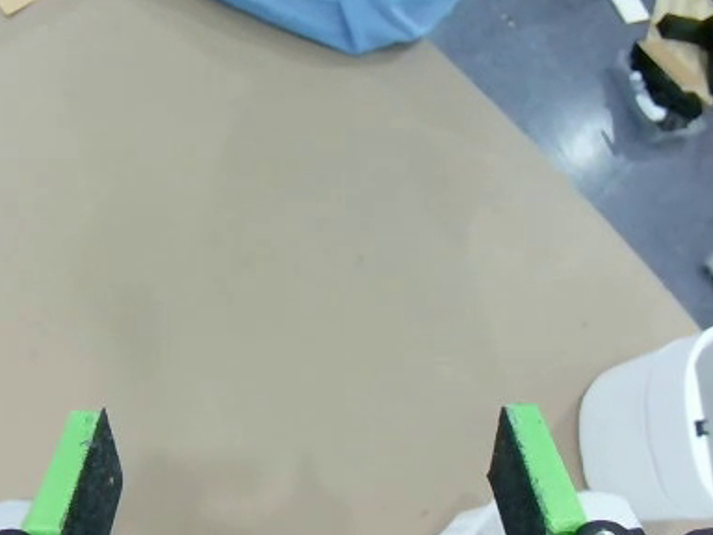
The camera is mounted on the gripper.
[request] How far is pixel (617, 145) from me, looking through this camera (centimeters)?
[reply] 179.4cm
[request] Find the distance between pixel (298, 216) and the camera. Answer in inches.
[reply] 20.3in
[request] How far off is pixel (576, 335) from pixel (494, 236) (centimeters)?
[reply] 10.8cm
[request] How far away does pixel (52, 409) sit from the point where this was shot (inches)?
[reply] 16.7in
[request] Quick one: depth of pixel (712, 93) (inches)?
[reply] 76.2in
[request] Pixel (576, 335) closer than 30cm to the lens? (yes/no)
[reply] no
